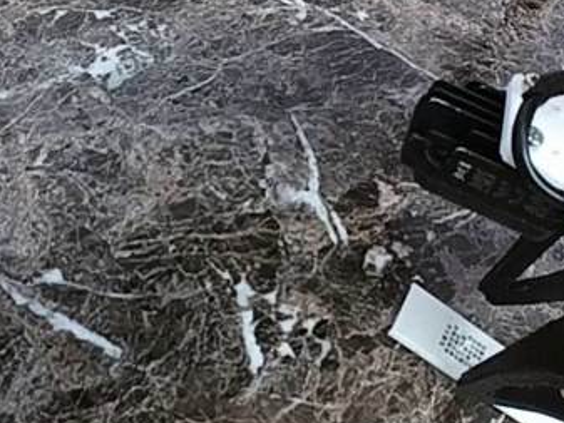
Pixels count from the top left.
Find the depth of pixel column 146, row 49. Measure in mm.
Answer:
279 mm
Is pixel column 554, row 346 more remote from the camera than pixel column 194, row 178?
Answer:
No
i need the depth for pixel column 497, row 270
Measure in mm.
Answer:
248 mm
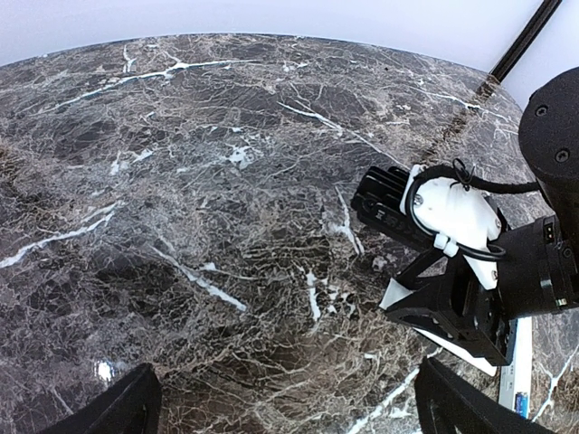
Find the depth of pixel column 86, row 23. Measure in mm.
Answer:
328 mm
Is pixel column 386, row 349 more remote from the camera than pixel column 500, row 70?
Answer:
No
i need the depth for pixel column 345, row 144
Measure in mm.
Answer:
327 mm
